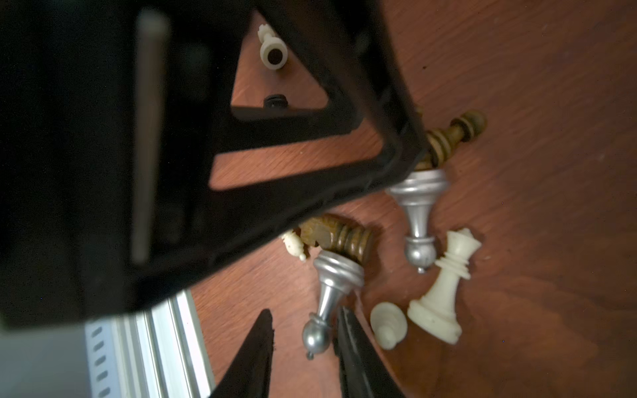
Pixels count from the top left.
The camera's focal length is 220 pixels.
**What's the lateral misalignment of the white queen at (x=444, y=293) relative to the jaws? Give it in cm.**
right: 5.3 cm

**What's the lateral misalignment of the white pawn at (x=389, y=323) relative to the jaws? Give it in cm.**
right: 3.6 cm

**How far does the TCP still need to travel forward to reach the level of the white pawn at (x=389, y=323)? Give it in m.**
0.005 m

